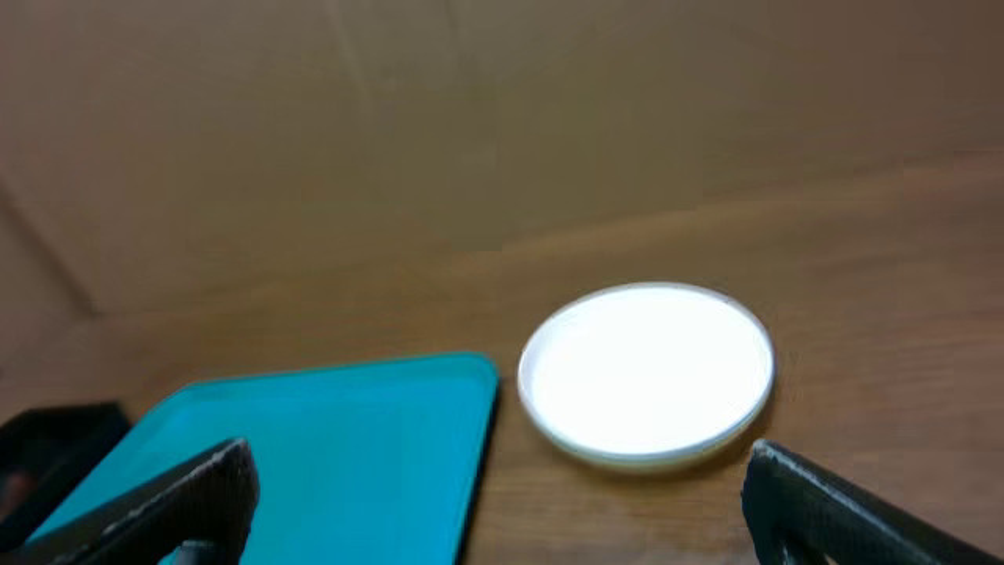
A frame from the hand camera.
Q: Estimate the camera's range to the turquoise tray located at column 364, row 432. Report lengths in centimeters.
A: 44cm
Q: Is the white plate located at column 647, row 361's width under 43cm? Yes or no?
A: Yes
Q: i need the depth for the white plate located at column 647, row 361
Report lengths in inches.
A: 16in
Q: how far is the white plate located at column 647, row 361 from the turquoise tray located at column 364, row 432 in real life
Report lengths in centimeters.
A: 25cm
